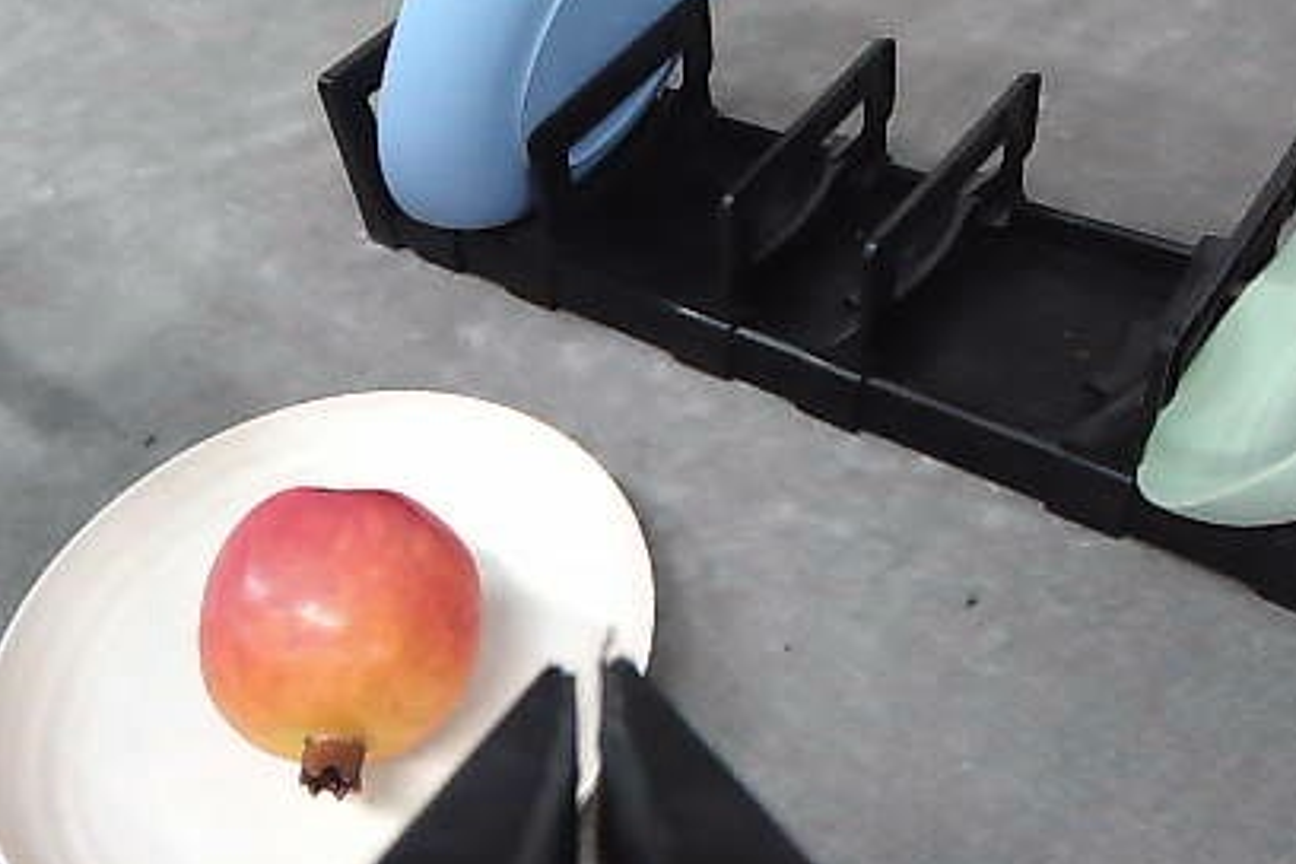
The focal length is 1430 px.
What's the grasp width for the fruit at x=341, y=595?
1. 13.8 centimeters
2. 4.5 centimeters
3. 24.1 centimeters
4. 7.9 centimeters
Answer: 4
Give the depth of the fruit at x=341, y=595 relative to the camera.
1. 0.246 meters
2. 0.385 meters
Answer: 2
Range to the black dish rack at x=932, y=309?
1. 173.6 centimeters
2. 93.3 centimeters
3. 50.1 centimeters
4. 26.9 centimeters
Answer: 3
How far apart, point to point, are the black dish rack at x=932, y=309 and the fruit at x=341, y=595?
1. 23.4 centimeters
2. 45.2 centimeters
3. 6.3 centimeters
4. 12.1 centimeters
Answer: 1
